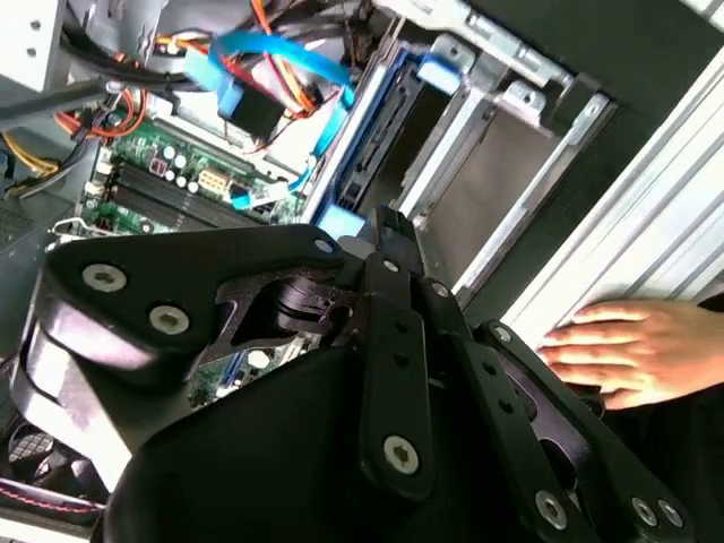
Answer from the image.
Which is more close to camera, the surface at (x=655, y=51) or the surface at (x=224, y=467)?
the surface at (x=224, y=467)

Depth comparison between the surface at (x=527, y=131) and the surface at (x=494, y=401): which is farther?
the surface at (x=527, y=131)

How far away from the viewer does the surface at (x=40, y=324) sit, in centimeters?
roughly 6.9 centimeters

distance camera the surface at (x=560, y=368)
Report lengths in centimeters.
roughly 42.6 centimeters

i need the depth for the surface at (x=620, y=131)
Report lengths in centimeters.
roughly 17.2 centimeters

